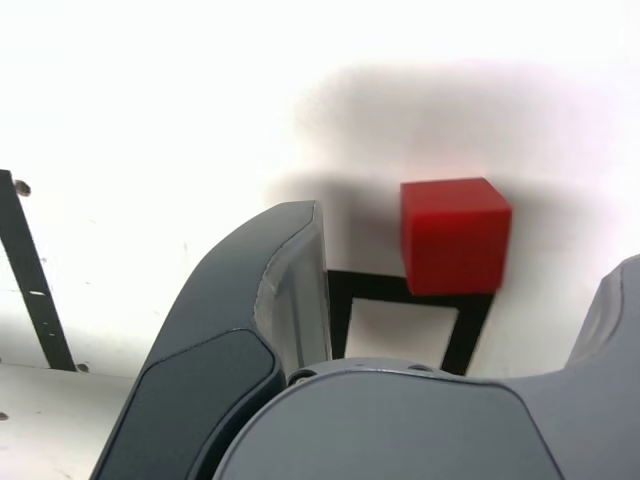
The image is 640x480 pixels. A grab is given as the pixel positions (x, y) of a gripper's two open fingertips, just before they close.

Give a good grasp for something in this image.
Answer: [[367, 183], [512, 262]]

